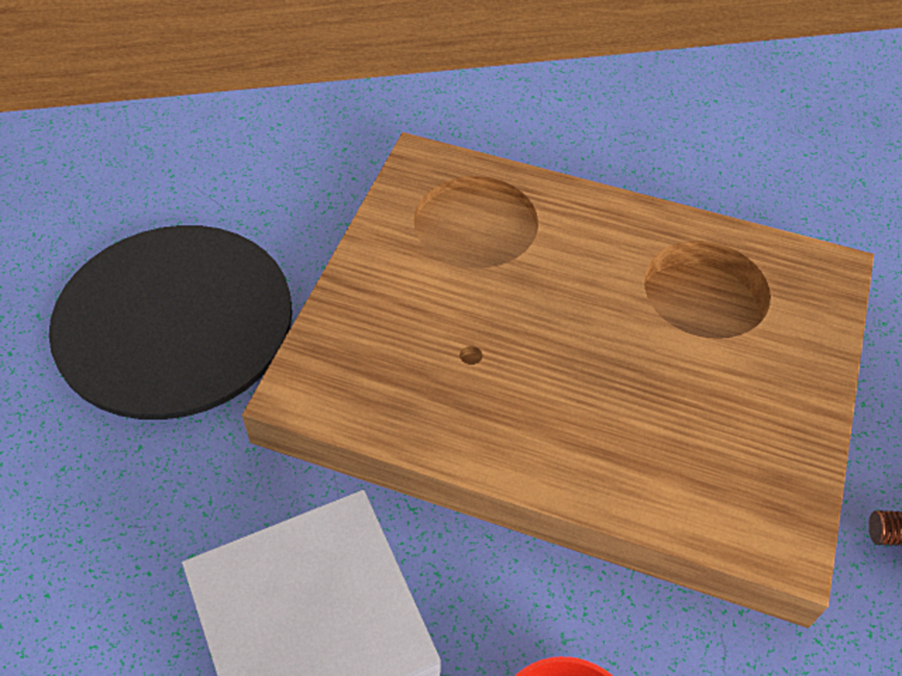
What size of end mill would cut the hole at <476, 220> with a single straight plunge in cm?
5 centimetres

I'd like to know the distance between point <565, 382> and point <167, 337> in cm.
16 centimetres

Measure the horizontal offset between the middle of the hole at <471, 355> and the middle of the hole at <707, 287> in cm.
10 centimetres

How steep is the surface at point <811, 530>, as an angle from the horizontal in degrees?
0°

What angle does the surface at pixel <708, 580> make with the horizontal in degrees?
90°

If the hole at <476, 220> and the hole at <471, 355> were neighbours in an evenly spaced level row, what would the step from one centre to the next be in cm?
7 centimetres

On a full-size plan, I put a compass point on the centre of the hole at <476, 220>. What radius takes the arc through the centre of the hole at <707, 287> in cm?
10 centimetres

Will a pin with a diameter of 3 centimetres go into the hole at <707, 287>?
yes

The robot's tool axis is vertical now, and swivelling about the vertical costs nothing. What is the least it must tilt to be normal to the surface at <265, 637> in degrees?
0°

